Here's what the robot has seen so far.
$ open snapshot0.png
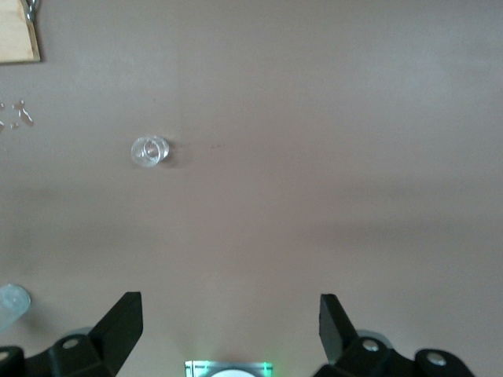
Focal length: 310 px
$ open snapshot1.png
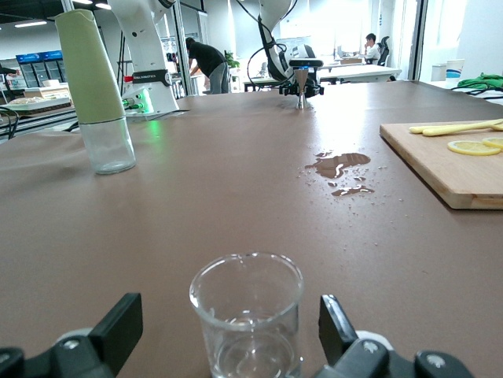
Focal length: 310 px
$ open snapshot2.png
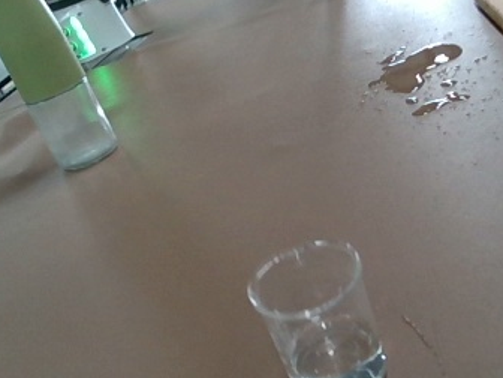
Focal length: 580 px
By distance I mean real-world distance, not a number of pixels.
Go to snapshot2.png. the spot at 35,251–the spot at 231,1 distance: 91.0 centimetres
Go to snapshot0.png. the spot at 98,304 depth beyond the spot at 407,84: 12.1 centimetres
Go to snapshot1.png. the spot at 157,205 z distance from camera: 36.5 centimetres
